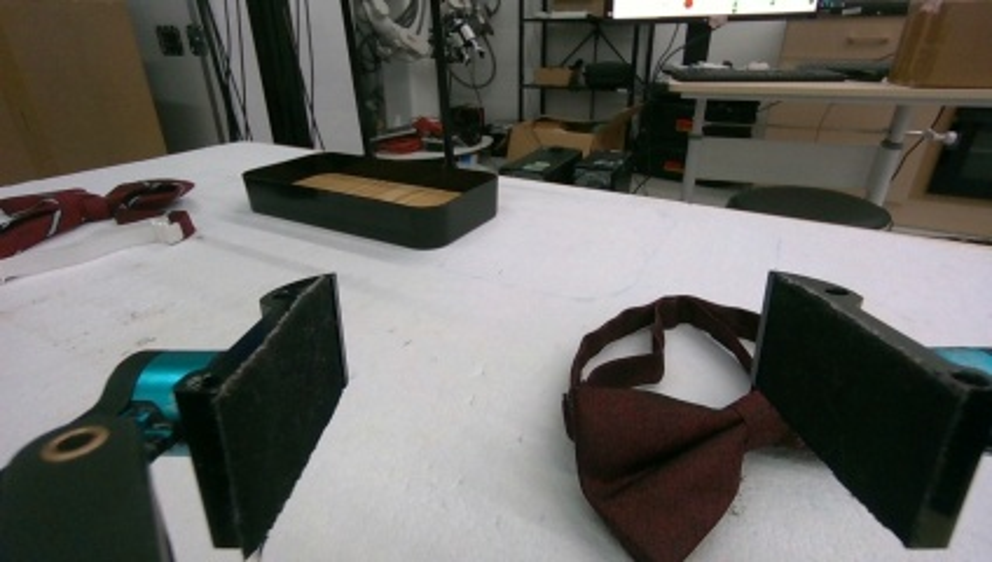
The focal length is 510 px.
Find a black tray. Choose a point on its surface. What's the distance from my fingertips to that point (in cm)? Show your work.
Where the fingertips would meet: pixel (535, 319), depth ~ 11.2 cm
Black tray: pixel (415, 228), depth ~ 33.7 cm
Forward = object depth - fingertip depth = 33.7 - 11.2 = 22.5 cm
Right of the fingertips ~ -6.2 cm
Down from the fingertips ~ -4.4 cm
Distance = sqrt(forward**2 + right**2 + down**2) = sqrt(22.5**2 + (-6.2)**2 + (-4.4)**2) = 23.7 cm
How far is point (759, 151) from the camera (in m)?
1.706
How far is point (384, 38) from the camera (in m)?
2.860
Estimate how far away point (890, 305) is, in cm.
26.8
